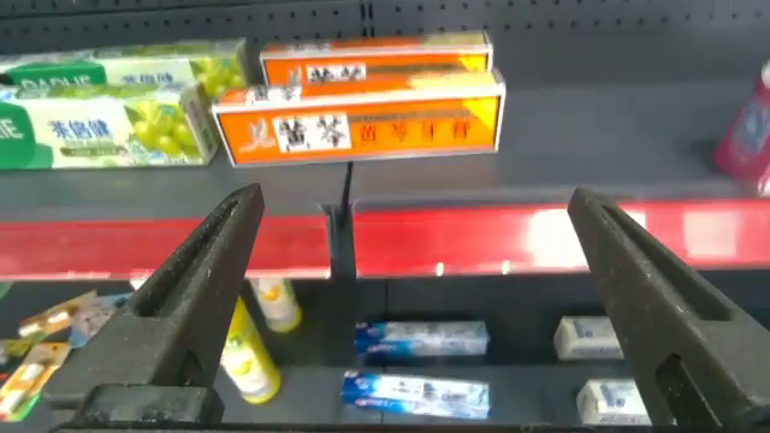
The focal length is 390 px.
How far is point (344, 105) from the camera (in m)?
0.248
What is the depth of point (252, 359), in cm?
47.1
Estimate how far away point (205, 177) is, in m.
0.267
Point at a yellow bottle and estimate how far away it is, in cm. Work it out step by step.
Location: (273, 290)
Edge pixels: (261, 308), (294, 296)
Size in the image = √((294 − 261)² + (308 − 296)²) = 35 px
Real size ≈ 5.2 cm
Distance from the camera = focal length × real size ÷ size in the image = 390 × 5.2 ÷ 35 = 57.9 cm
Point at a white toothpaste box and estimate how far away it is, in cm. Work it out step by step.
Location: (584, 337)
Edge pixels: (588, 316), (588, 359)
Size in the image = 359 − 316 = 43 px
Real size ≈ 6.3 cm
Distance from the camera = focal length × real size ÷ size in the image = 390 × 6.3 ÷ 43 = 57.1 cm
